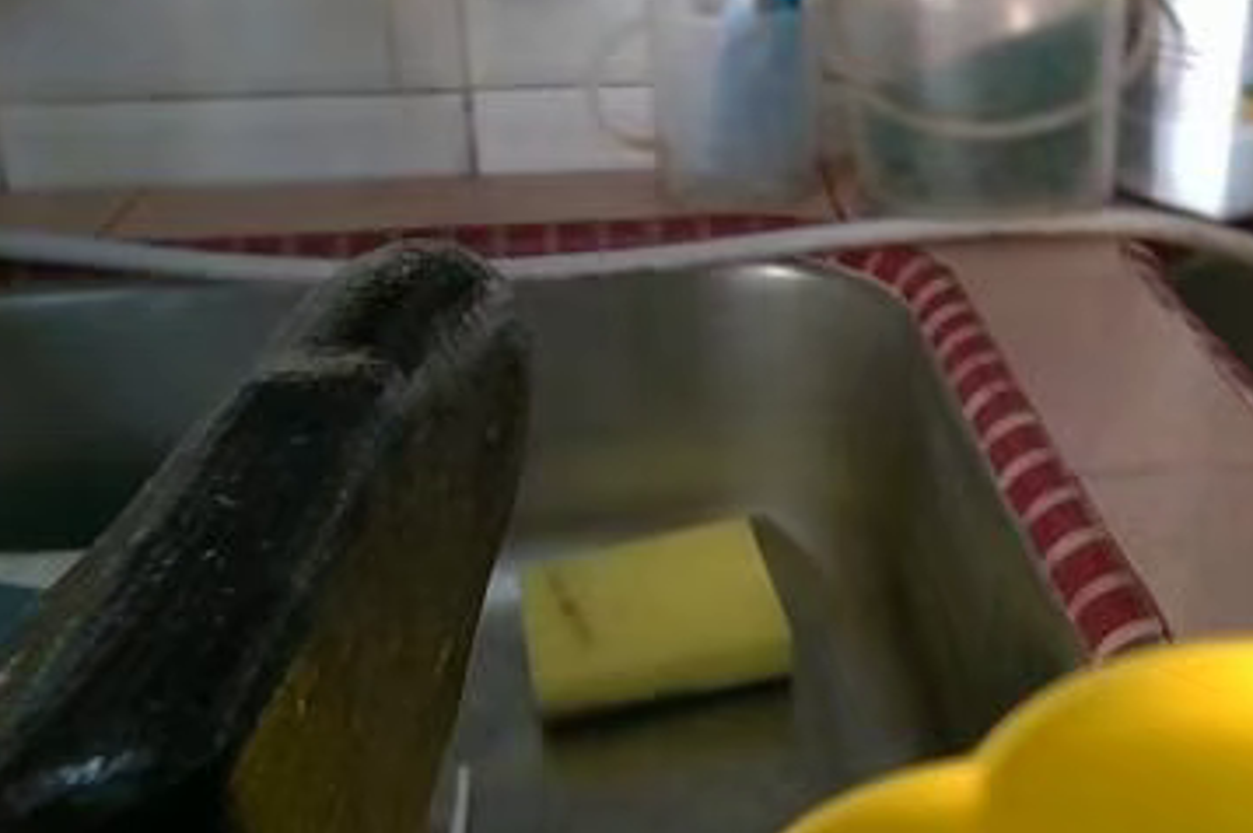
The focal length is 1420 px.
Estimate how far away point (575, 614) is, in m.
0.52
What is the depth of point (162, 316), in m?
0.51
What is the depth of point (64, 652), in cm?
6.0
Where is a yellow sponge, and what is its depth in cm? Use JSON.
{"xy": [656, 617], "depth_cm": 52.1}
